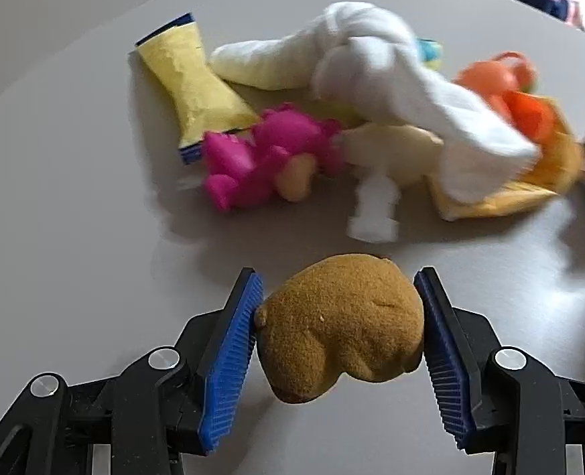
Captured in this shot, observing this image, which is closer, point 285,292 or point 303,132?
point 285,292

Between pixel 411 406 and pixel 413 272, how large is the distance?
61 millimetres

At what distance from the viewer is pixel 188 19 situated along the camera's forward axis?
0.271 meters

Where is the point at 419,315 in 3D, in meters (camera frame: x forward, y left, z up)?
(0.095, -0.030, -0.019)

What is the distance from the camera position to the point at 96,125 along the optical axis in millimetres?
234

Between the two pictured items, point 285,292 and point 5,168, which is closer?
point 285,292

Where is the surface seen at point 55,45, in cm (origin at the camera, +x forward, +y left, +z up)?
(27.5, 20.3, 15.0)

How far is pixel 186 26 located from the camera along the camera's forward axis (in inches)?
10.34

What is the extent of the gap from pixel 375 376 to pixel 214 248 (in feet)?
0.368

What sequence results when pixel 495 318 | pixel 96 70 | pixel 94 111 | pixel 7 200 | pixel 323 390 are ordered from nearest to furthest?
1. pixel 323 390
2. pixel 495 318
3. pixel 7 200
4. pixel 94 111
5. pixel 96 70

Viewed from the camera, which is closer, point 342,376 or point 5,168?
point 342,376

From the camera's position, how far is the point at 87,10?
0.280 m

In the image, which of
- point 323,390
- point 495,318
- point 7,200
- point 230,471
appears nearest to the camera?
point 323,390

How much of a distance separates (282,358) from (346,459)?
0.071 m

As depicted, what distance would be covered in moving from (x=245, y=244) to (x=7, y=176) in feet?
0.540

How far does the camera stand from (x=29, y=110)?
245 mm

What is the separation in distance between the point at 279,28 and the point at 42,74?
0.646ft

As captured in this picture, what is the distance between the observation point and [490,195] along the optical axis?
17.3 cm

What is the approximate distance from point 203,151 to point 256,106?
68 millimetres

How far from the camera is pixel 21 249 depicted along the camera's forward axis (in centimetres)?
18.6

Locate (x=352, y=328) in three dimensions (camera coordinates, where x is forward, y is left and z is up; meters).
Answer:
(0.095, -0.014, -0.022)

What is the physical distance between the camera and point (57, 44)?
0.276 metres

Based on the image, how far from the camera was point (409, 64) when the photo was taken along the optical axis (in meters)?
0.136
